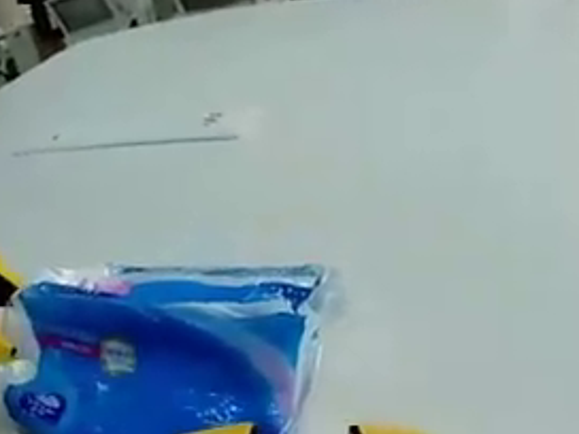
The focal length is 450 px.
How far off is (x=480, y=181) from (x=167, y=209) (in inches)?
7.61

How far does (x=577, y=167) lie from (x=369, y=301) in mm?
168

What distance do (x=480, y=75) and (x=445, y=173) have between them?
17.3 cm

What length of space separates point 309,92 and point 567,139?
225 mm

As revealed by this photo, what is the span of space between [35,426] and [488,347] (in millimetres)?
187

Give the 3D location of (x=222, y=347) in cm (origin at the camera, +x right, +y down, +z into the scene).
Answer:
(-2.3, 4.5, 14.9)

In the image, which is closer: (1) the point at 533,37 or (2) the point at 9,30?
(1) the point at 533,37

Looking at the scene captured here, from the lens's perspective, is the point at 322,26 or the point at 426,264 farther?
the point at 322,26

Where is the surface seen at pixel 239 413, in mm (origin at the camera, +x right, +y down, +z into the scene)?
(-17, 67, 142)

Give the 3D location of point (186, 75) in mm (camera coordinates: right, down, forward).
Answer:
(-124, -171, 515)

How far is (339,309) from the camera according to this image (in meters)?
0.191

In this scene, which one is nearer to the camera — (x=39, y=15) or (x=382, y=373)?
(x=382, y=373)

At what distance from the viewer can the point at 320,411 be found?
15.2 cm

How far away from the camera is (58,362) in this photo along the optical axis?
0.553ft

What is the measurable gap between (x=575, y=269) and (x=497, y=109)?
0.174m

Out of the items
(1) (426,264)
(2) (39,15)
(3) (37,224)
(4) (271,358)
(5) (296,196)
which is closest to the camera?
(4) (271,358)

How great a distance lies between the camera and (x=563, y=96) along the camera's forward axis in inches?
12.48

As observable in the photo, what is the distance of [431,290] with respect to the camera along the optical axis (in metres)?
0.189

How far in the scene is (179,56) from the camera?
23.82 inches

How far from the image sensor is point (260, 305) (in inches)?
6.10

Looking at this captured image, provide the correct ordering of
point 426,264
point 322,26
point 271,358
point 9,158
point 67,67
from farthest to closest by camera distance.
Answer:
point 67,67 > point 322,26 > point 9,158 > point 426,264 > point 271,358

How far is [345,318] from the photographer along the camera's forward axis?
0.186m

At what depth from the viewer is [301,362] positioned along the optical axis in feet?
0.465
